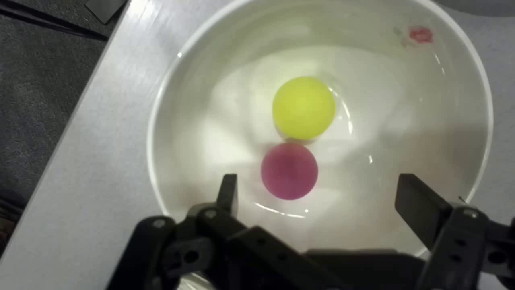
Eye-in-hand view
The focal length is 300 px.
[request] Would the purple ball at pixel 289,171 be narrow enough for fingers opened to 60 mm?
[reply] Yes.
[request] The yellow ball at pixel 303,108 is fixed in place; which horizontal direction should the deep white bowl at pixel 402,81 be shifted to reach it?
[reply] left
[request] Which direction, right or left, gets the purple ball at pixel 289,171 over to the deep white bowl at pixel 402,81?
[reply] right
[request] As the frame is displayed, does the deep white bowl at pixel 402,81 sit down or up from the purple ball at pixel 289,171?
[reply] up
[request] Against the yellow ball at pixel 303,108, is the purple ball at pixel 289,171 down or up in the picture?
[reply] down
